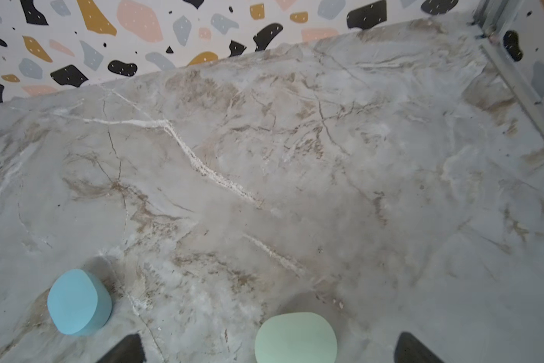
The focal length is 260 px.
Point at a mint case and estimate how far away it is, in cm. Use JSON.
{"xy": [295, 346], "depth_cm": 18.4}
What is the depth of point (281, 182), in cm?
27.7
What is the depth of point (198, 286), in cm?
24.1
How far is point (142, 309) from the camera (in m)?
0.239
